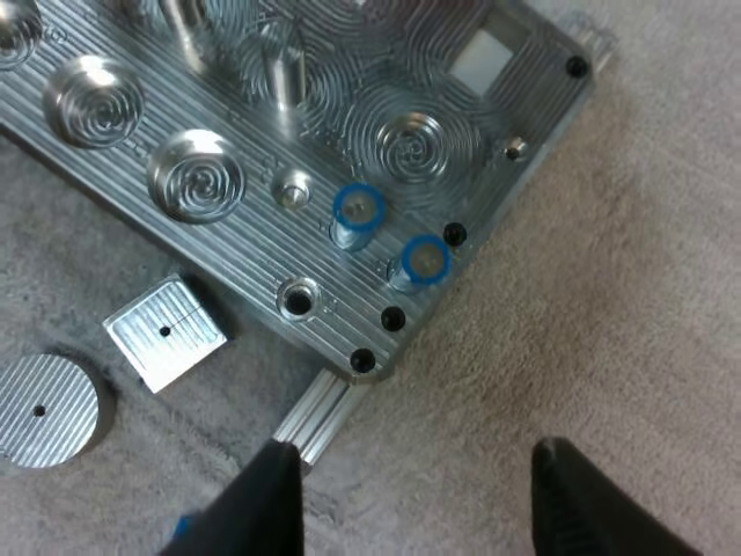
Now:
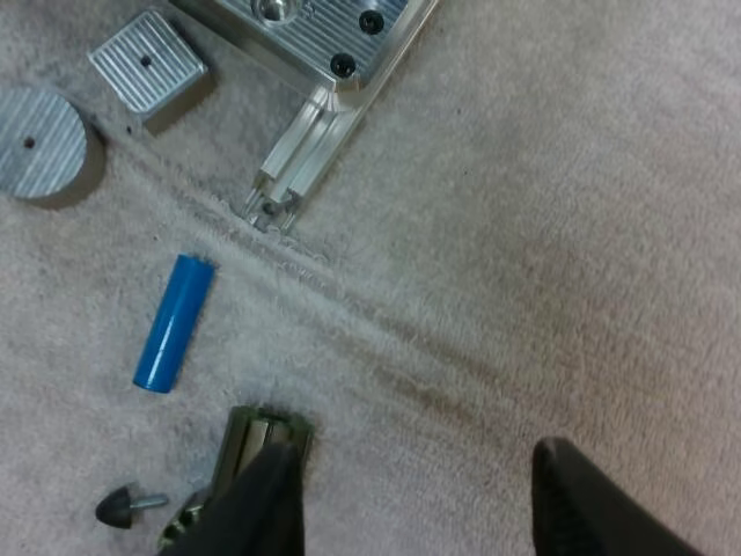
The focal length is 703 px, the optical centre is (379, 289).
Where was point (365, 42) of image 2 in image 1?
[386, 336]
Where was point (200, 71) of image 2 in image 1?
[219, 341]
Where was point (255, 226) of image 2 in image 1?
hidden
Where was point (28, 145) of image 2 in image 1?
[38, 413]
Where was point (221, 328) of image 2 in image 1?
out of view
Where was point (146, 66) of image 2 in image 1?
[164, 336]
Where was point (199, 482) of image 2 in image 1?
out of view
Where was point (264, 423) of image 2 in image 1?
out of view
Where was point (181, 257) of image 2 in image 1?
[184, 521]
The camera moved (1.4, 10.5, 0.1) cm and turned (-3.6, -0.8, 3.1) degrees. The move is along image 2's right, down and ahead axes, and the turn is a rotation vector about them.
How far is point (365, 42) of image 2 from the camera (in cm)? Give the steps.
Match in image 1: (386, 336)
Lens distortion: small
With the camera's turn undone = (386, 336) rotated by (3.6, 0.8, -3.1) degrees = (397, 291)
Disparity in y = 291 − 42 = 249 px
Pixels from centre = 291 − 289 = 2 px
Depth = (focal length × move down − pixels from centre × move ahead) / disparity = (703 × 10.5 − 2 × 0.1) / 249 = (7381.5 − 0.2) / 249 = 7381.3 / 249 = 29.6 cm
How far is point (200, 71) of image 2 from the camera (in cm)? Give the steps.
Match in image 1: (219, 341)
Lens distortion: small
With the camera's turn undone = (219, 341) rotated by (3.6, 0.8, -3.1) degrees = (232, 305)
Disparity in y = 305 − 71 = 234 px
Pixels from centre = 305 − 289 = 16 px
Depth = (focal length × move down − pixels from centre × move ahead) / disparity = (703 × 10.5 − 16 × 0.1) / 234 = (7381.5 − 1.6) / 234 = 7379.9 / 234 = 31.5 cm
